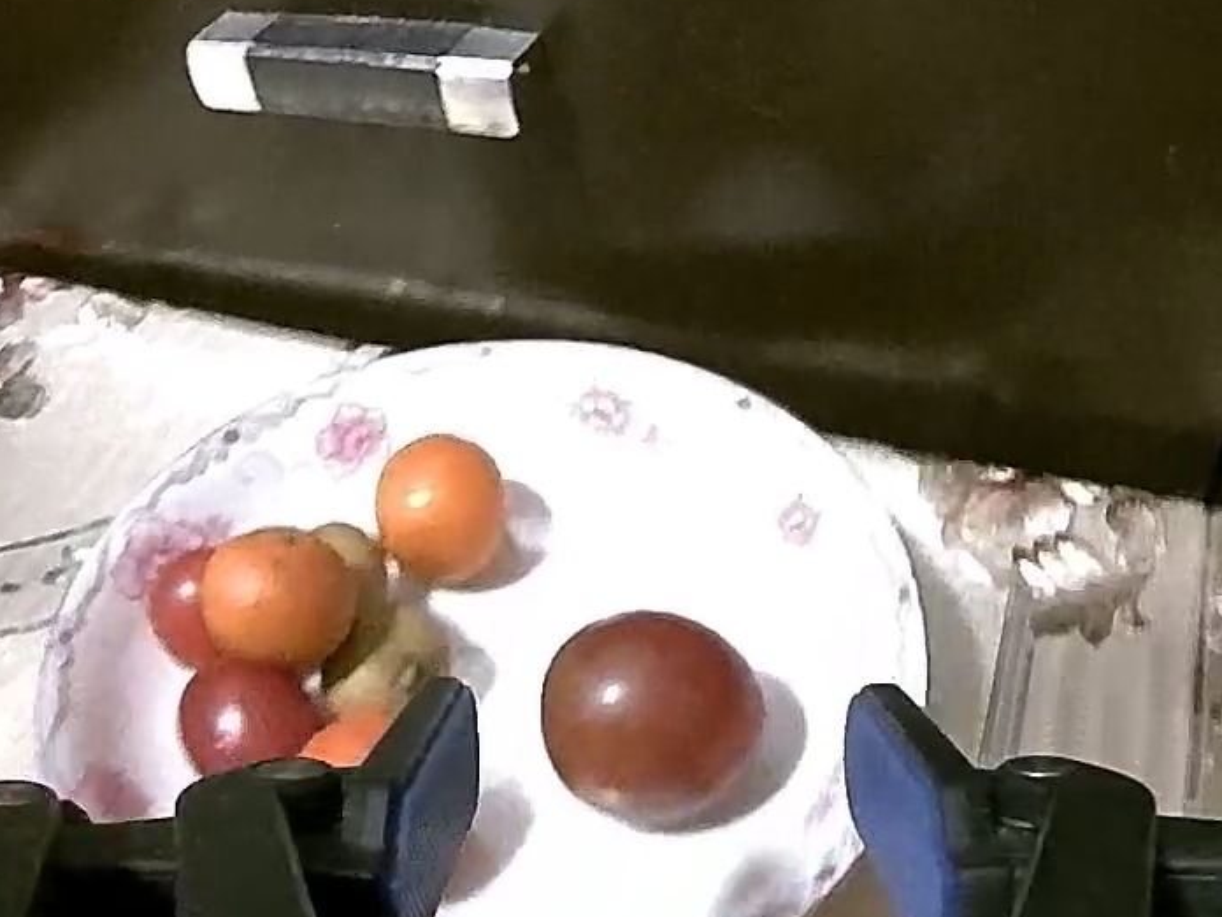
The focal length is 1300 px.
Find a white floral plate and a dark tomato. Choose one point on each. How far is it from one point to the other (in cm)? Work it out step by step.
White floral plate: at (659, 487), depth ≈ 30.2 cm
Dark tomato: at (648, 700), depth ≈ 22.4 cm
Offset in the image plane ≈ 3.2 cm
Depth offset = 30.2 − 22.4 = 7.8 cm
Distance = √(offset in the image plane² + depth offset²) = √(3.2² + 7.8²) = 8.4 cm
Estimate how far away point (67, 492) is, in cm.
32.2
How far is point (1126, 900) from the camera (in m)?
0.075
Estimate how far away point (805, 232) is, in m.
0.305
